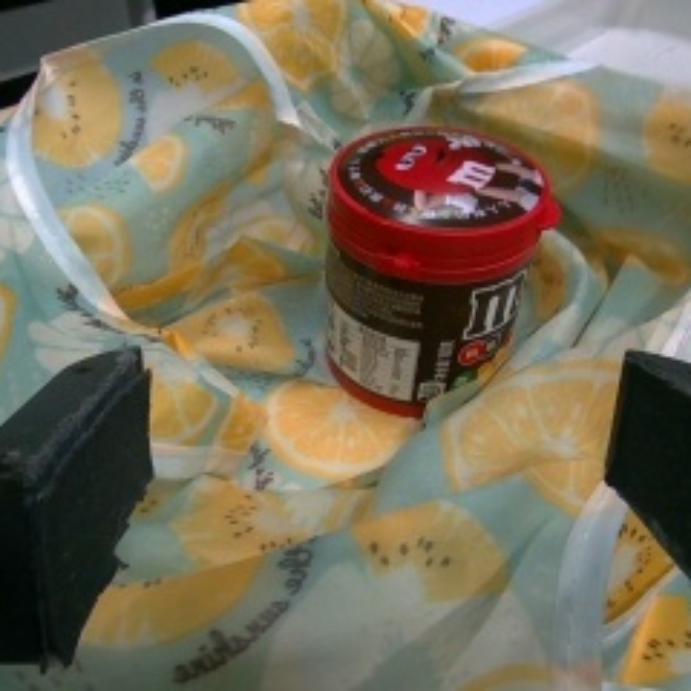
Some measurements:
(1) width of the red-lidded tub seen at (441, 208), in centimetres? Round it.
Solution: 6cm.
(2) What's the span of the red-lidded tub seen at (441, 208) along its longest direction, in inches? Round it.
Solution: 3in.
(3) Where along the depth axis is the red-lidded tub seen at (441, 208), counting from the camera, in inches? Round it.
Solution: 7in.
